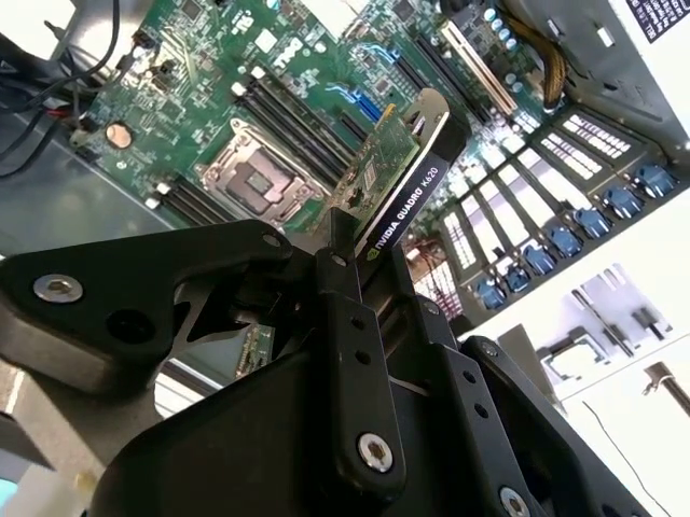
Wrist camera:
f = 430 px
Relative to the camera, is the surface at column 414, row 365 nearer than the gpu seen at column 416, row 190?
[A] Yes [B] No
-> A
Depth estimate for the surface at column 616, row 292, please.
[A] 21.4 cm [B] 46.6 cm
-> B
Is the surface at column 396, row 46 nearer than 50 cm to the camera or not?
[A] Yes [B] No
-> A
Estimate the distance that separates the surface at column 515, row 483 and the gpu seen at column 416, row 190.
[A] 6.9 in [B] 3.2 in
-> B
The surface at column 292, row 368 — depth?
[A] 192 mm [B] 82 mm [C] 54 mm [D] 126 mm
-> B
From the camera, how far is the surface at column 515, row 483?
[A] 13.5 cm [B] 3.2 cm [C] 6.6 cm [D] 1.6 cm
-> C
